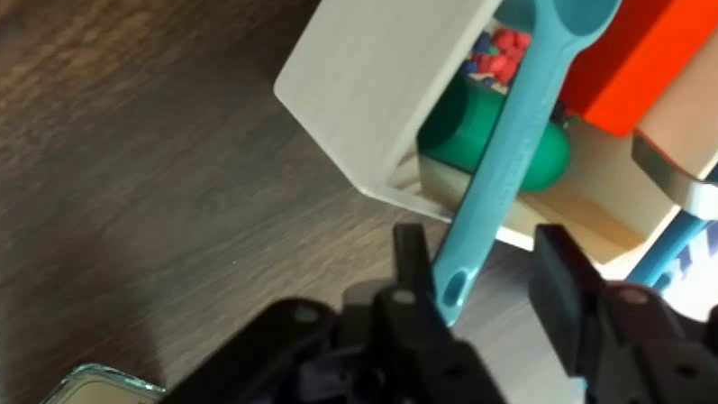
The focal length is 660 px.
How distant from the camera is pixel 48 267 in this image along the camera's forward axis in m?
0.20

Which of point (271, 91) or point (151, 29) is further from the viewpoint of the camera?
point (271, 91)

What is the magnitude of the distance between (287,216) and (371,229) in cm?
3.8

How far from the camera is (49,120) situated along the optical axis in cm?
17.6

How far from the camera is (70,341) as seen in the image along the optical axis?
0.22m

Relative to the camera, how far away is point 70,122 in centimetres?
17.9

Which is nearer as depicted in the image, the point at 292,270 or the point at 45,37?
the point at 45,37

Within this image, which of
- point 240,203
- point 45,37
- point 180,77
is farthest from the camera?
point 240,203

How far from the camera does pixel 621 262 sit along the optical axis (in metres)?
0.24

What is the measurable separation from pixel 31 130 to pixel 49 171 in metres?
0.01

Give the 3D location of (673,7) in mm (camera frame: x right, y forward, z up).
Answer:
(102, 215, 63)

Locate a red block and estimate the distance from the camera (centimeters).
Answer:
[647,41], 21.9 centimeters

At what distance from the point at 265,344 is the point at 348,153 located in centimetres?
6.9

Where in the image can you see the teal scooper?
[530, 114]

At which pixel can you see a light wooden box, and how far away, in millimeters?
(372, 41), 171 millimeters

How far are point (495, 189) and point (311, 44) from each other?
69 millimetres

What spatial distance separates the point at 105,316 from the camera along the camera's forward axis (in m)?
0.22

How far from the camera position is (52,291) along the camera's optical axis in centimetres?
20.4

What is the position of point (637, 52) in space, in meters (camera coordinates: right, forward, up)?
(0.093, 0.221, 0.050)

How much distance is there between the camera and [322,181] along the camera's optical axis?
23.1cm
